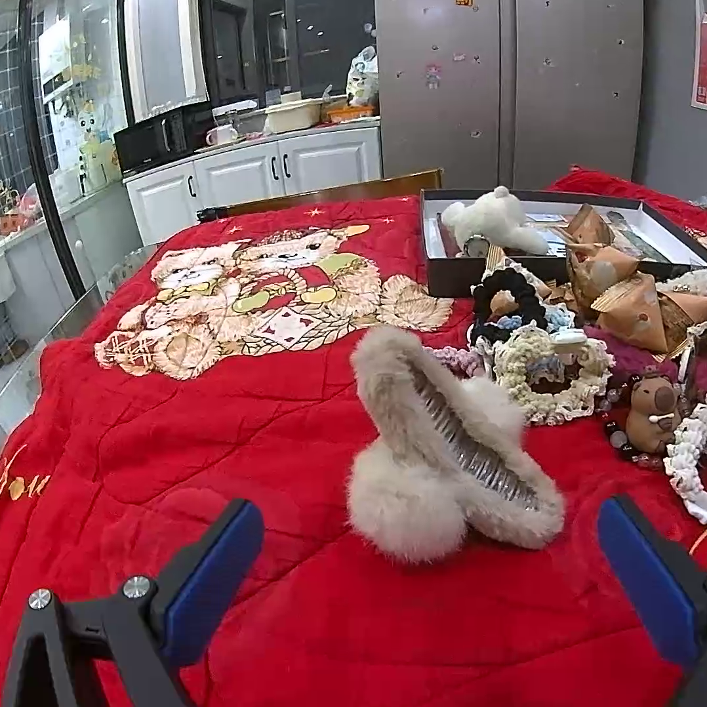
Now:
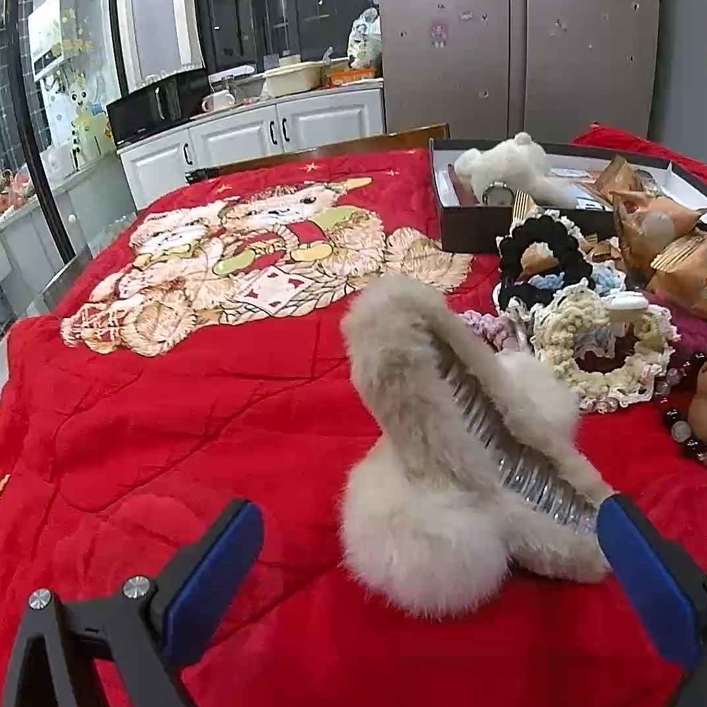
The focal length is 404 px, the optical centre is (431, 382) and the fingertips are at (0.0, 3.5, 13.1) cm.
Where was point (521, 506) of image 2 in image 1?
[475, 484]
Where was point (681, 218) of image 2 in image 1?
[622, 264]
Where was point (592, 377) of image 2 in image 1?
[542, 397]
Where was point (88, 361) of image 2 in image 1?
[124, 381]
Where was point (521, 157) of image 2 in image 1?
[498, 211]
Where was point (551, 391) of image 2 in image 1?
[503, 406]
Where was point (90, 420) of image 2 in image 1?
[133, 430]
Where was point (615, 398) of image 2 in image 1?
[561, 413]
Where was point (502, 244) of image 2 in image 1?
[475, 291]
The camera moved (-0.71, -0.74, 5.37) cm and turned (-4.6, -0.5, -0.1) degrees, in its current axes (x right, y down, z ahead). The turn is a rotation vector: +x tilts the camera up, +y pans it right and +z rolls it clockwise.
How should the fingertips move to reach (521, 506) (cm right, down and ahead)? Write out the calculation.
In image 1: (475, 484)
Lens distortion: small
With the camera's turn undone = (475, 484) rotated by (4.6, 0.5, 0.1) degrees = (478, 450)
Parallax in y = 450 - 506 = -56 px
Pixels from centre = 450 - 382 = 68 px
Depth = (focal length × move down - pixels from centre × move ahead) / parallax = (404 × (-0.74) - 68 × 5.37) / (-56) = (-298.96 - 365.16) / (-56) = -664.12 / (-56) = 11.9 cm
Right of the camera ≈ 2.8 cm
Down from the camera ≈ 3.9 cm
Offset = (right, down, depth) - fingertips = (2.8, 3.9, 11.9) - (0.0, 3.5, 13.1) = (2.8, 0.4, -1.2) cm
If I closed now, would that point be between the fingertips? maybe
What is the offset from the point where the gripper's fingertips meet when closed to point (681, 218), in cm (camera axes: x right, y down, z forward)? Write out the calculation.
In image 1: (622, 264)
Lens distortion: too large to triangulate
Depth by eye ≈ 17.3 cm
Right of the camera ≈ 13.3 cm
Down from the camera ≈ -8.7 cm
Offset = (right, down, depth) - fingertips = (13.3, -8.7, 17.3) - (0.0, 3.5, 13.1) = (13.3, -12.2, 4.2) cm
If I closed now, would that point be between the fingertips? no
